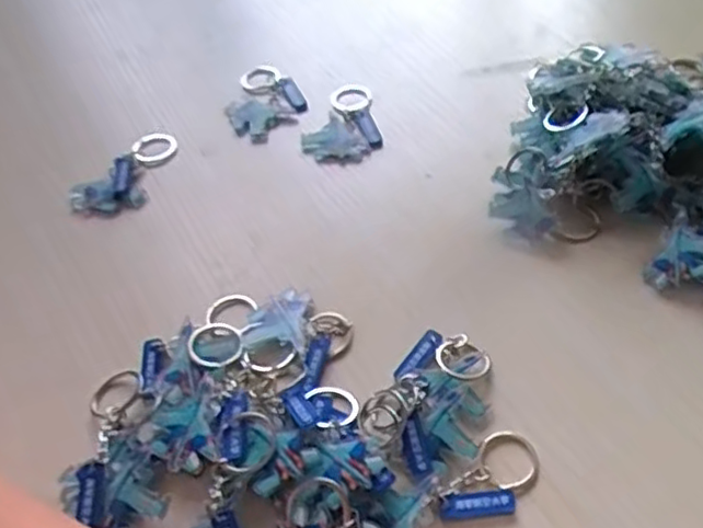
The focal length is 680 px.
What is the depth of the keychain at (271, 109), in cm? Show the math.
Opposite edges: (231, 124), (294, 80)
True size ~ 5.0 cm
Size in pixels = sqrt((294 - 231)**2 + (124 - 80)**2) = 77 px
Distance from the camera = focal length * true size / size in pixels = 680 * 5.0 / 77 = 44.2 cm
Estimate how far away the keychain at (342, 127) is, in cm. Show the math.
Opposite edges: (300, 139), (383, 139)
True size ~ 5.2 cm
Size in pixels = 383 - 300 = 83 px
Distance from the camera = focal length * true size / size in pixels = 680 * 5.2 / 83 = 42.6 cm
